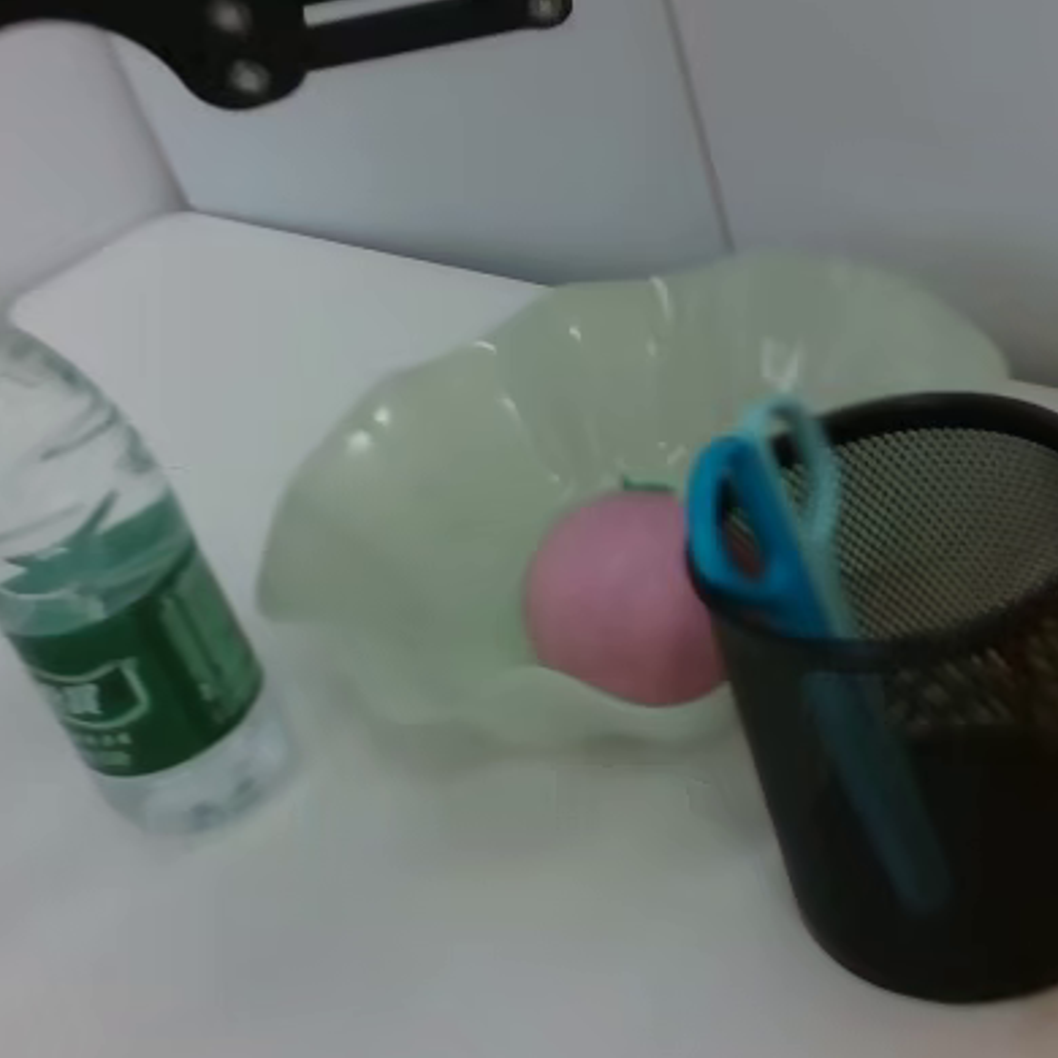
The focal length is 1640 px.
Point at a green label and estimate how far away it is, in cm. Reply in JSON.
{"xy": [153, 682], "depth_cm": 44.5}
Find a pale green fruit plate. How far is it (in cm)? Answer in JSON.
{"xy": [410, 524], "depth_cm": 52.6}
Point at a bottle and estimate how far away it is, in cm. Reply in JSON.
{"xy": [66, 533], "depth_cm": 42.3}
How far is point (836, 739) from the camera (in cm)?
31.6
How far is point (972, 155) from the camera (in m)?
0.515
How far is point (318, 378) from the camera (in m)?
0.699
